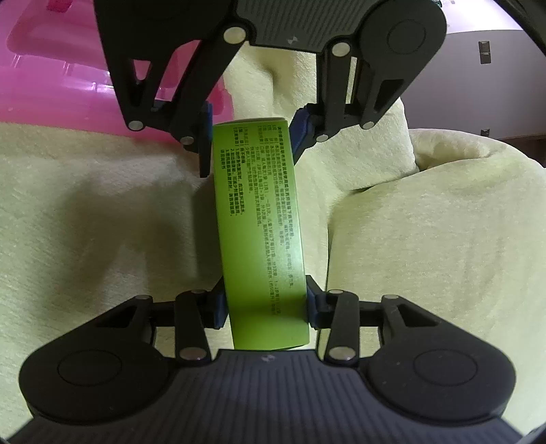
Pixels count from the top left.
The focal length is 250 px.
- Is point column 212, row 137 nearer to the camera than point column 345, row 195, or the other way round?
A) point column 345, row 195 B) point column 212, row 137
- B) point column 212, row 137
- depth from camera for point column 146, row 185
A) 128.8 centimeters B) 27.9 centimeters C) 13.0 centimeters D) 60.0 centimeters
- C) 13.0 centimeters
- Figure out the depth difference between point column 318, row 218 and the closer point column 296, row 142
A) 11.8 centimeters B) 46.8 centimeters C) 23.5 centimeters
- C) 23.5 centimeters
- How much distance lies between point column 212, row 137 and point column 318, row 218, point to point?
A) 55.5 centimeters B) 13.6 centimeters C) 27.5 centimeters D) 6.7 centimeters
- C) 27.5 centimeters
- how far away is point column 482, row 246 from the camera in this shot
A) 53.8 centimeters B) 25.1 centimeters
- B) 25.1 centimeters
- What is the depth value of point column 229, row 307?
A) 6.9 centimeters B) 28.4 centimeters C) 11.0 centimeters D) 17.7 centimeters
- C) 11.0 centimeters
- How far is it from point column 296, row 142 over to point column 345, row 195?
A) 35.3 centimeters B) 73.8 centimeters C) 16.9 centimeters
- A) 35.3 centimeters
